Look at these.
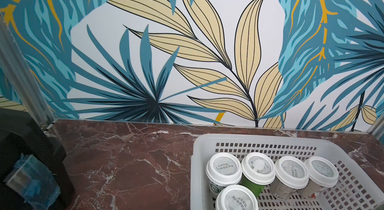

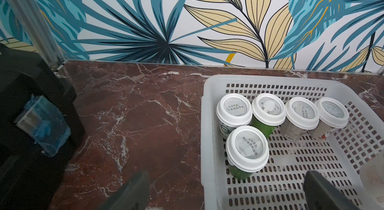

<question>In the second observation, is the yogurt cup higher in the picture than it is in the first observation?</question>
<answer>yes</answer>
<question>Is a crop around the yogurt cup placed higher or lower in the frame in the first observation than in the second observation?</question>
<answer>lower</answer>
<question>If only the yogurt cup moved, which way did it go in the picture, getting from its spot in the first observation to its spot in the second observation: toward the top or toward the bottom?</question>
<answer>toward the top</answer>
